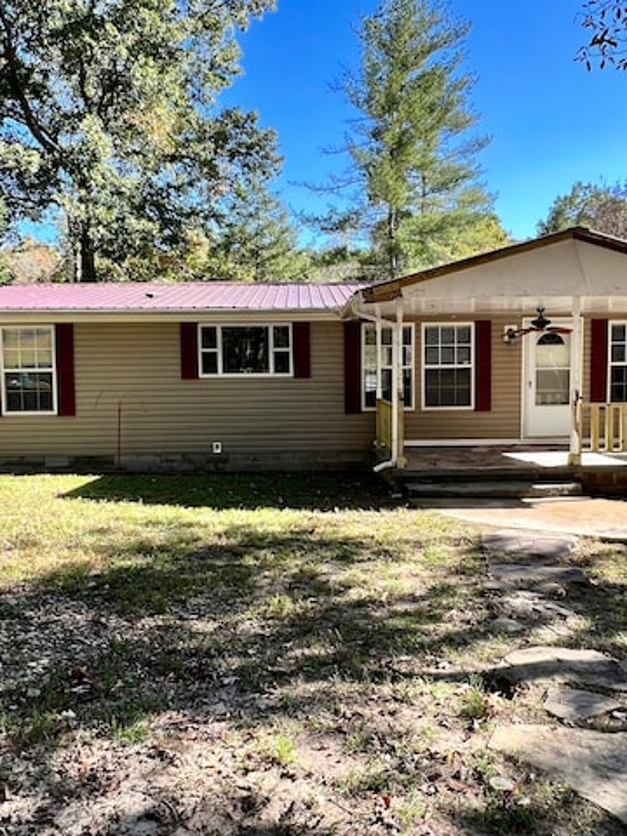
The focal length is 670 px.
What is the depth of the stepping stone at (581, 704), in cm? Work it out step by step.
Endpoints: (546, 695), (619, 707)
True size ≈ 33.3 cm
Size in pixels = √((619 - 546)² + (707 - 695)²) = 74 px
Distance from the camera = focal length × true size / size in pixels = 670 × 33.3 / 74 = 301.5 cm
